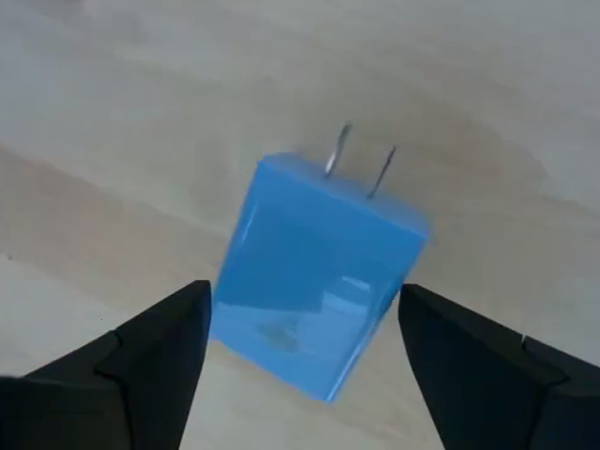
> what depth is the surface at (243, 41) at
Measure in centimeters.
12.2 centimeters
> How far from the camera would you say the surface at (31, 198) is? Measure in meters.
0.159 meters
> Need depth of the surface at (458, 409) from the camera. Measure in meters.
0.081 meters
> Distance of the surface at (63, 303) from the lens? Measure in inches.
6.5 inches
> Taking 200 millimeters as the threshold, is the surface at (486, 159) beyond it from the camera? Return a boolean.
False
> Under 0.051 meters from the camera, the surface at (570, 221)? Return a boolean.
False
